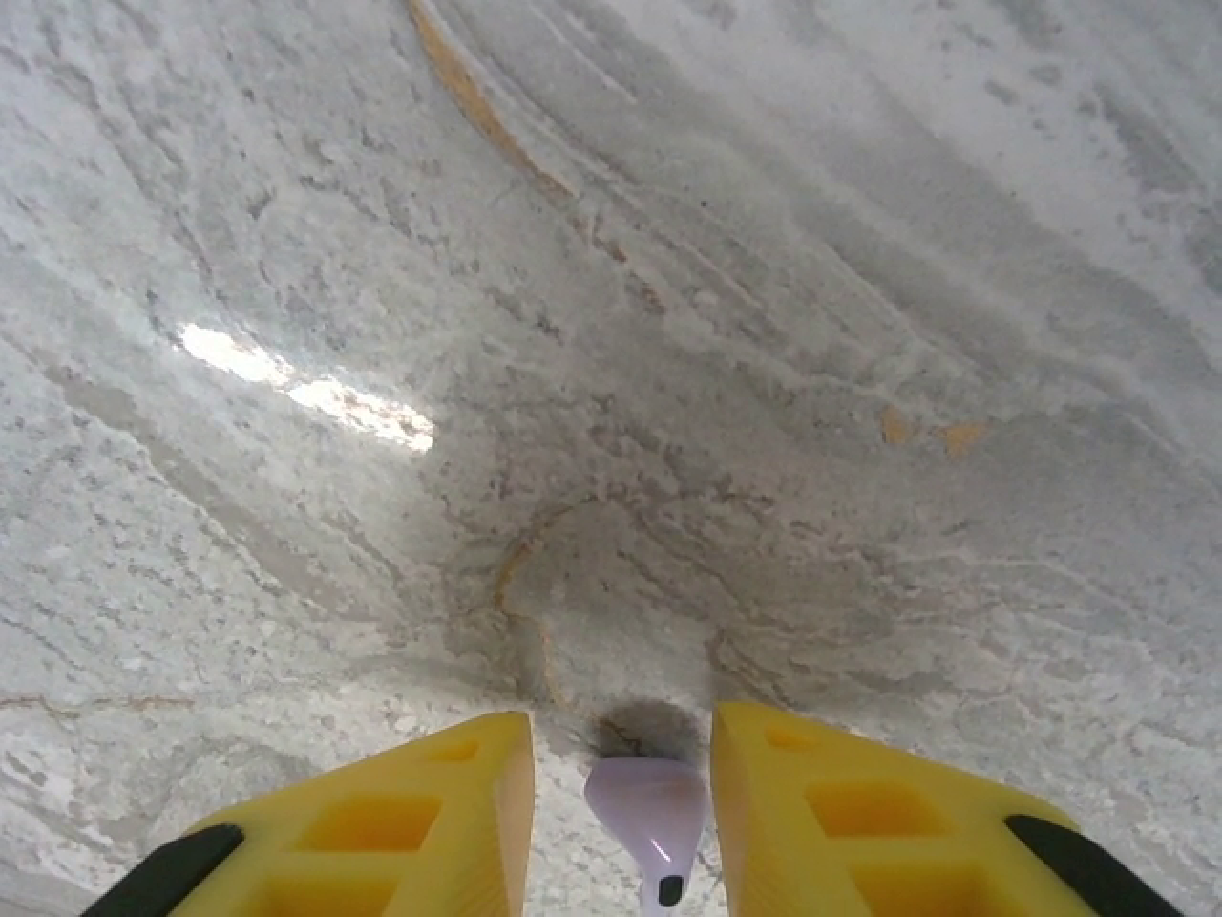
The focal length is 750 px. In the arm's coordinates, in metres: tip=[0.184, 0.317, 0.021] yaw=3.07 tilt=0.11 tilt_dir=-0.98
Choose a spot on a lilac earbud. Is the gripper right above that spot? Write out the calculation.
Lilac earbud: at (646, 812)
Where the gripper would land: (626, 697)
Gap right in the picture ≈ 0.003 m
Gap up in the picture ≈ -0.011 m
Picture right, in the arm's axes = (cos(yaw), sin(yaw)) = (cos(3.07), sin(3.07)) = (-0.997, 0.072)
Picture up, in the arm's axes = (-sin(yaw), cos(yaw)) = (-0.072, -0.997)
Move = gap right * picture right + gap up * picture up = 0.003 * (-0.997, 0.072) + (-0.011) * (-0.072, -0.997) = (-0.002, 0.011) m
Goal = tip + move = (0.184, 0.317) + (-0.002, 0.011) = (0.182, 0.328) m
Distance to move = sqrt((-0.002)^2 + 0.011^2) = 0.011 m
Lined up (within 0.02 m)? 0.011 < 0.02, so yes
